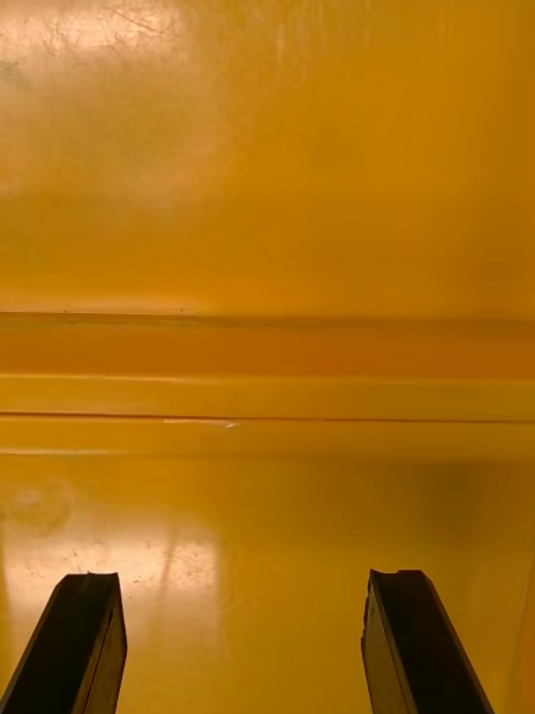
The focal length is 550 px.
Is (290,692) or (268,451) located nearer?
(268,451)

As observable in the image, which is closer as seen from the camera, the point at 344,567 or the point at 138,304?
the point at 138,304

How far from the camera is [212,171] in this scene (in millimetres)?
225

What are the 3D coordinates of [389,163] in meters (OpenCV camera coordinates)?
(0.051, -0.081, 0.226)

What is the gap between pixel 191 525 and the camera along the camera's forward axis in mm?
275

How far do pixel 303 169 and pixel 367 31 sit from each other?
0.190 ft

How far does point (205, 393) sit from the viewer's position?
188 millimetres

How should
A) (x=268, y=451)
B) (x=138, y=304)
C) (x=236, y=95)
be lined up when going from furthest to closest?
1. (x=138, y=304)
2. (x=236, y=95)
3. (x=268, y=451)

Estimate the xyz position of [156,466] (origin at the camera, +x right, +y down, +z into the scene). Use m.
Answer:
(-0.053, 0.053, 0.265)

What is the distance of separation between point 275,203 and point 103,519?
0.17 m

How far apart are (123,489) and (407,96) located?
0.716 ft

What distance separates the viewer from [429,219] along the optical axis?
0.23 meters

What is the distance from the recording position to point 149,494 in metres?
0.27

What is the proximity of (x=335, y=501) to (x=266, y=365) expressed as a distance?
108 millimetres

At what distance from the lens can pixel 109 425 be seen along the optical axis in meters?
0.19

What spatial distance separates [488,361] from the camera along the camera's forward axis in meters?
0.21

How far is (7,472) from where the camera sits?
0.864 feet

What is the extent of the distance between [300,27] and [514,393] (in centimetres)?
16.0

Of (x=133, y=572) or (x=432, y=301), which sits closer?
(x=432, y=301)

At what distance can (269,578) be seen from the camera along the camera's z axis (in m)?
0.29

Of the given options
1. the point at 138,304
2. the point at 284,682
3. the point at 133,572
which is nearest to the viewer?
the point at 138,304

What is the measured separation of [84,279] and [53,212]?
31mm

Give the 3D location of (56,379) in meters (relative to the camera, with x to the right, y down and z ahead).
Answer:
(-0.072, 0.008, 0.185)
